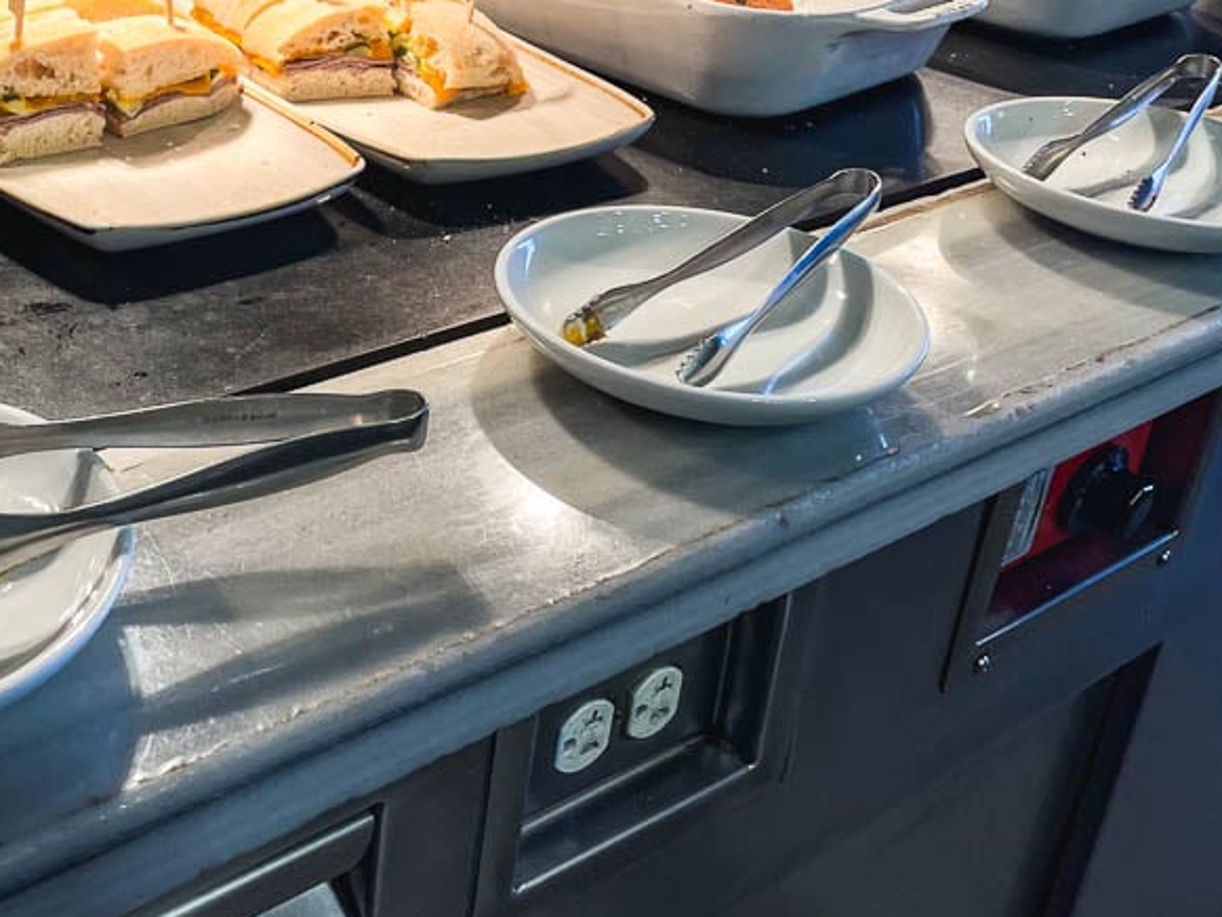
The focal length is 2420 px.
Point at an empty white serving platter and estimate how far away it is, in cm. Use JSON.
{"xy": [648, 345], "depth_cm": 109.0}
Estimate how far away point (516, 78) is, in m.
1.307
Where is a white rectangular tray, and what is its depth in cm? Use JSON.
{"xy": [165, 171], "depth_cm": 120.5}
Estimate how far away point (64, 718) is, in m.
0.872
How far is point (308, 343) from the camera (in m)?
1.085
